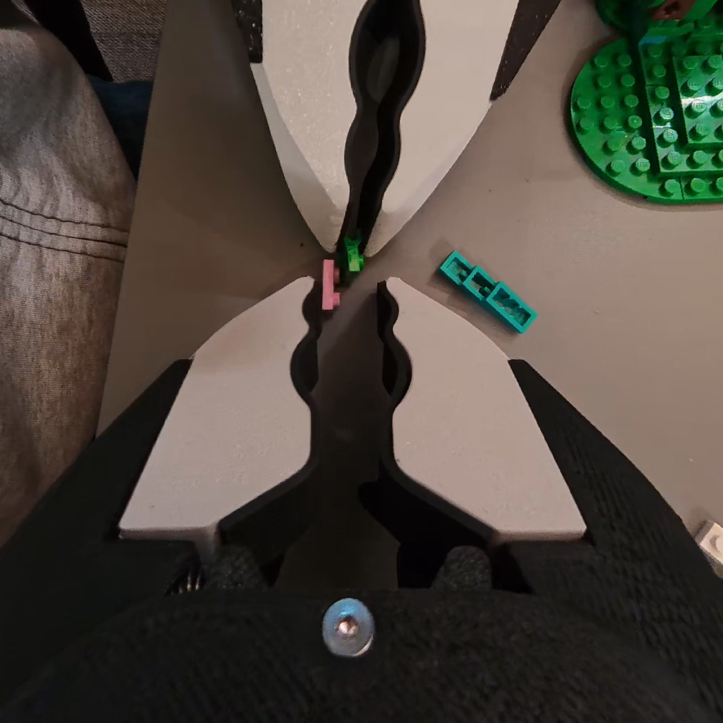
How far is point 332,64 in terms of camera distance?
0.102 metres

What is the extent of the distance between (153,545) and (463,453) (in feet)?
0.157

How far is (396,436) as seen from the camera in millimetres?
80

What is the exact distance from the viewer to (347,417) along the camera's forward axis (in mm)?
142

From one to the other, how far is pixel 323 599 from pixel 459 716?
0.017 meters

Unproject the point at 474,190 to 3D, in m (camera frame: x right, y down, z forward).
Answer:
(0.038, -0.059, 0.149)

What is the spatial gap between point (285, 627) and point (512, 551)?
0.031 m

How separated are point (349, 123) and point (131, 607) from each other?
0.108 meters

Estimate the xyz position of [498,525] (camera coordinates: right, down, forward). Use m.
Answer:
(0.019, 0.022, 0.067)

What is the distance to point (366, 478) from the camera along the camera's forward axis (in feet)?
0.462

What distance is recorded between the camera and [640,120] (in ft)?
0.478

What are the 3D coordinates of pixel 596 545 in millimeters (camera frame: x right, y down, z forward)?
(32, 24, 65)

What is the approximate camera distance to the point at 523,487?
0.072 meters

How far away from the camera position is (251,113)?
15.3cm

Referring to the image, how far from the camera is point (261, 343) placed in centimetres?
9.9

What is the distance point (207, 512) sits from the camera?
2.68 inches
